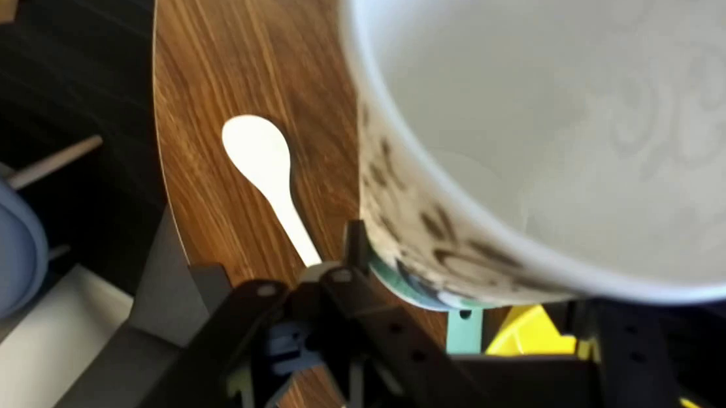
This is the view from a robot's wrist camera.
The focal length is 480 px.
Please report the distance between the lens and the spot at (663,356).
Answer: The depth is 0.089 m.
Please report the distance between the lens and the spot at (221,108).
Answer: The depth is 0.282 m.
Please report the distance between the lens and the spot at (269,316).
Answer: The depth is 0.106 m.
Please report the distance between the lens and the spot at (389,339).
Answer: The depth is 0.092 m.
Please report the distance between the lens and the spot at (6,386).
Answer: The depth is 1.512 m.
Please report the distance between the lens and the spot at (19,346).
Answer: The depth is 1.621 m.
